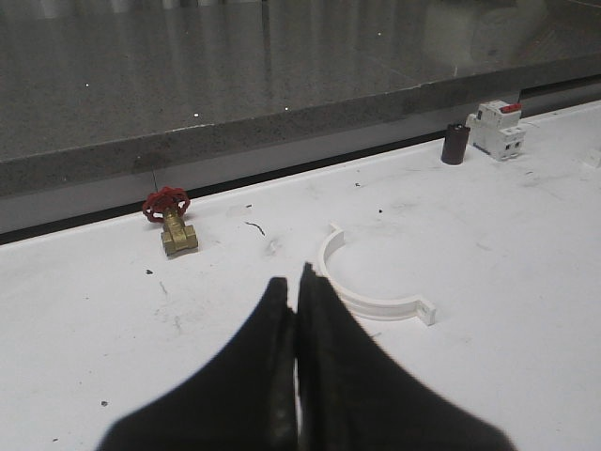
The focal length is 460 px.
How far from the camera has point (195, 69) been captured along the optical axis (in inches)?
27.12

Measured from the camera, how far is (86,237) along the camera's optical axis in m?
0.517

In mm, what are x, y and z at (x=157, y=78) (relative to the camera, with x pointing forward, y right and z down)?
(659, -205, -179)

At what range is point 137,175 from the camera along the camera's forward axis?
0.536 meters

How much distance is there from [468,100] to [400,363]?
0.450 metres

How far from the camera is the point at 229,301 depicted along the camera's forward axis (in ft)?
1.435

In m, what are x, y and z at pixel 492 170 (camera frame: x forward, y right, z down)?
(0.636, 0.263, -0.047)

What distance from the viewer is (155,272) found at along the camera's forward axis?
18.55 inches

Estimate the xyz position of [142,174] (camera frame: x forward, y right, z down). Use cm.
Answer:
(53.9, -18.5, -3.5)

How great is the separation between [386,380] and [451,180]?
1.896 feet

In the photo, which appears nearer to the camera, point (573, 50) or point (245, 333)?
point (245, 333)

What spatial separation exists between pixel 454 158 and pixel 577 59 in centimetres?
29.1

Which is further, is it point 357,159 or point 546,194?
point 357,159

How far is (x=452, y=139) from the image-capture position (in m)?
0.639

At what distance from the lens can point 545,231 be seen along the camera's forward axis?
1.716 ft

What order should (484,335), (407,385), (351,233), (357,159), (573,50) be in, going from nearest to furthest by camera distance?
(407,385) → (484,335) → (351,233) → (357,159) → (573,50)

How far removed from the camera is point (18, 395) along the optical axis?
35.7 cm

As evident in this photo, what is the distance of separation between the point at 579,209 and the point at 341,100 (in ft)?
1.047

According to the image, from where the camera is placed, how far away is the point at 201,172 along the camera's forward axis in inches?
22.66

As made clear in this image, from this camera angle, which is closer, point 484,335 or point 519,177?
point 484,335

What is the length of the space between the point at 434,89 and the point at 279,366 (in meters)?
0.627

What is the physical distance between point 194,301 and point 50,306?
0.436 feet

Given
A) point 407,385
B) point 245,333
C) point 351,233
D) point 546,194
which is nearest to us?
point 407,385
